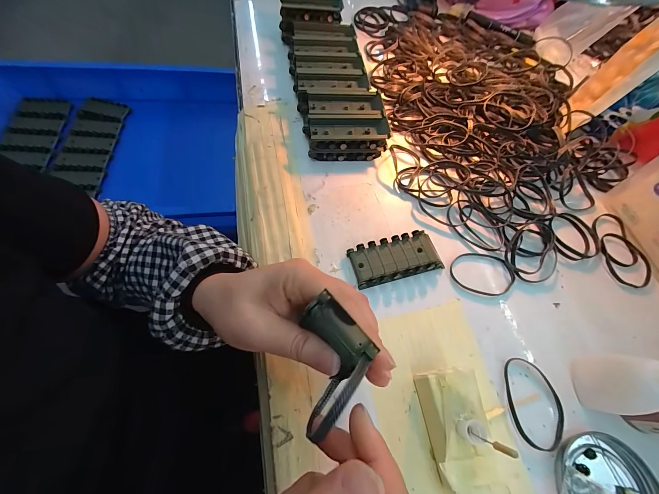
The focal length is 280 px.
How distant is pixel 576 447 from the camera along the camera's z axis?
0.753ft

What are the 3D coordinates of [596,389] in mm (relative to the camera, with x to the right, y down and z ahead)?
(224, 120, 235)

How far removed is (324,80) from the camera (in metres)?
0.385

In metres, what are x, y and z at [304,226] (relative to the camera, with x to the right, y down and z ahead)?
(-0.028, -0.022, 0.307)

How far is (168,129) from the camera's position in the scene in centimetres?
65.2

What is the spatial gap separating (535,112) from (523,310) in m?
0.264

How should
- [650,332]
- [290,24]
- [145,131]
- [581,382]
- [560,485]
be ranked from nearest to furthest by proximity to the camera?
[560,485] → [581,382] → [650,332] → [290,24] → [145,131]

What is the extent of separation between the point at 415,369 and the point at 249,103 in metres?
0.392

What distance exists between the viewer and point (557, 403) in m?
0.246

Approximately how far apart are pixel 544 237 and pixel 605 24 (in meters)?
0.405

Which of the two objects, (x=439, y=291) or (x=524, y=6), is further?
(x=524, y=6)

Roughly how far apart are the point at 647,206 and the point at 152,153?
88.1 cm

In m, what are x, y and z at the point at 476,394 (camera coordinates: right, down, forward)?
(0.111, 0.111, 0.211)

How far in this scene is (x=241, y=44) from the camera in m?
0.466

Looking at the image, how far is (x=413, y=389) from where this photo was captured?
0.241m

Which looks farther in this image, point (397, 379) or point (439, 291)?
point (439, 291)

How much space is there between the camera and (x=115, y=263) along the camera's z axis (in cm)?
27.8

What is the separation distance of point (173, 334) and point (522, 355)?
308 mm

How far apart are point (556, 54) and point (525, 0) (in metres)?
0.113

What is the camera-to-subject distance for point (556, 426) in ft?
0.778

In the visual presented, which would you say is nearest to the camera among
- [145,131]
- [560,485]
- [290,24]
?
[560,485]

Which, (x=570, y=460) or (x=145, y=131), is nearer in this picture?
(x=570, y=460)

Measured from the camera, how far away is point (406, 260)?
0.937 ft
